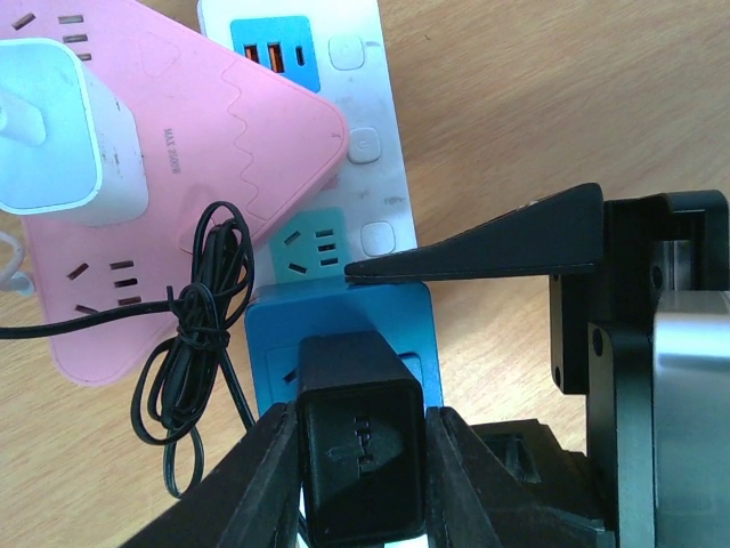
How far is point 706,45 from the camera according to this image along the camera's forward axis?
0.280m

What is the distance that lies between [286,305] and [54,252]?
86 millimetres

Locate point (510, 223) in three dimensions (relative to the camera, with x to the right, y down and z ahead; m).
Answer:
(0.042, -0.013, 0.126)

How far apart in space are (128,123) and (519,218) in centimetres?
13.0

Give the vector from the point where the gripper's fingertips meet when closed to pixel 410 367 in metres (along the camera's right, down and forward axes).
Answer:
(0.015, -0.003, 0.049)

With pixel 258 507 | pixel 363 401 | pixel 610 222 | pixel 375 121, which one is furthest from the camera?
pixel 375 121

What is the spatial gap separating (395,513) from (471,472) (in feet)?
0.112

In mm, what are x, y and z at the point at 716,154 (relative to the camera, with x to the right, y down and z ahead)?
(227, -74, 283)

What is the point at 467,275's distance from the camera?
0.427ft

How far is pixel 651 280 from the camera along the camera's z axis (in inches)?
4.57

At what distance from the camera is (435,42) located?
9.60 inches

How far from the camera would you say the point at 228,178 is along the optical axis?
16.3 centimetres

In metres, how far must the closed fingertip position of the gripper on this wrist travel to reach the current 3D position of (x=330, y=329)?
0.049

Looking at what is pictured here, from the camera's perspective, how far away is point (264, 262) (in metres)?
0.187

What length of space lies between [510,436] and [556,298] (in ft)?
0.170

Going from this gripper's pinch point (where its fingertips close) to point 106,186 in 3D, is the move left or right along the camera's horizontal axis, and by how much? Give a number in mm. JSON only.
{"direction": "left", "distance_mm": 72}

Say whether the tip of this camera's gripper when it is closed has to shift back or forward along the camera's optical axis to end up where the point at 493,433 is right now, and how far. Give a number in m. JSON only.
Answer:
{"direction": "forward", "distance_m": 0.047}

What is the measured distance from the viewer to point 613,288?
0.393 feet

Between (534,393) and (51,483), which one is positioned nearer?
(51,483)

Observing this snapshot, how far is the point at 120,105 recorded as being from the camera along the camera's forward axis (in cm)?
14.4

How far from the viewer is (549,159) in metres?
0.259

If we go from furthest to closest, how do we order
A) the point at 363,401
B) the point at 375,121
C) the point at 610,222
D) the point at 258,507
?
the point at 375,121
the point at 610,222
the point at 363,401
the point at 258,507

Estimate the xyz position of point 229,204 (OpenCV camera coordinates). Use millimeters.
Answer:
(-44, -22, 151)

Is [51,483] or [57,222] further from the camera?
[51,483]

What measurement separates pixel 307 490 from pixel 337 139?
4.83 inches

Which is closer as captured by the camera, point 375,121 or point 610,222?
point 610,222

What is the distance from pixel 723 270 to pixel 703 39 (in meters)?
0.260
